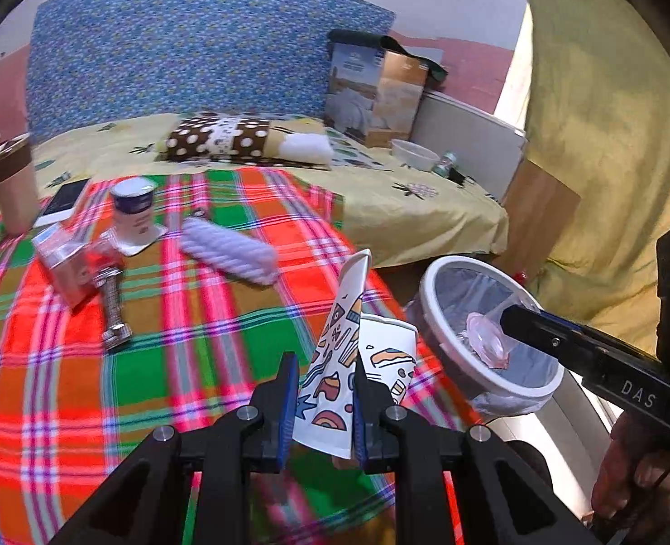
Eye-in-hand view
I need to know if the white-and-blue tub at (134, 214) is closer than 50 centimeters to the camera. yes
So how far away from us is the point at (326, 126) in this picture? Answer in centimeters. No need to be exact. 136 centimeters
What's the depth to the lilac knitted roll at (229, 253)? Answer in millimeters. 238 millimeters
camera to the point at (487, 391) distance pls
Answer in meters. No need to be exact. 0.23 meters
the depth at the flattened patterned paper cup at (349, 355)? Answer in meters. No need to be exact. 0.10 meters
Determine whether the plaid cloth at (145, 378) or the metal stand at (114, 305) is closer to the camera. the plaid cloth
